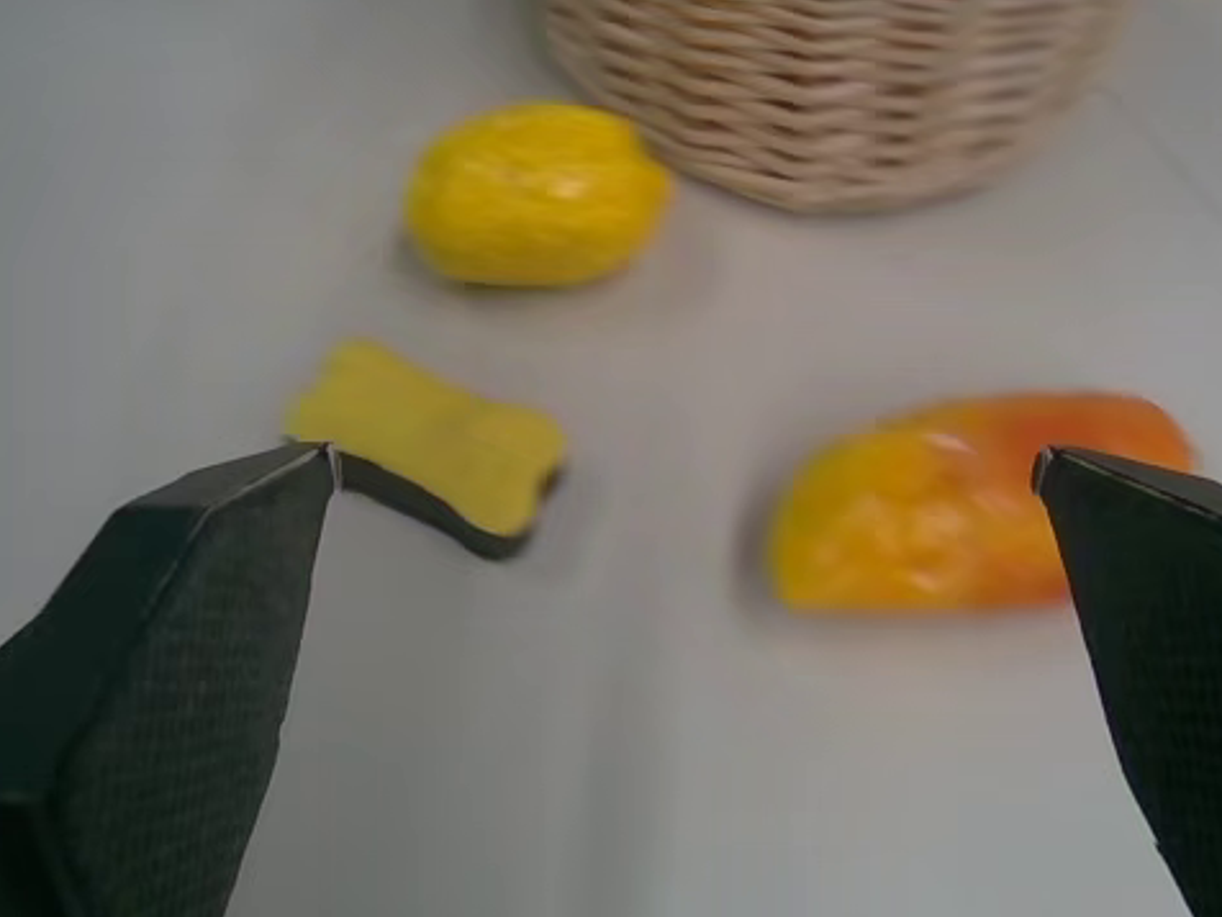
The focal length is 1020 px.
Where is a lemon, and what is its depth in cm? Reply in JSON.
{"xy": [540, 193], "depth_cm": 27.4}
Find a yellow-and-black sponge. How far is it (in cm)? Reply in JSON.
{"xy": [465, 463], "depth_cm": 25.4}
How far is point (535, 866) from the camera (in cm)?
22.7
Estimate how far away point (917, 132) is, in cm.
29.7
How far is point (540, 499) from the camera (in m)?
0.28
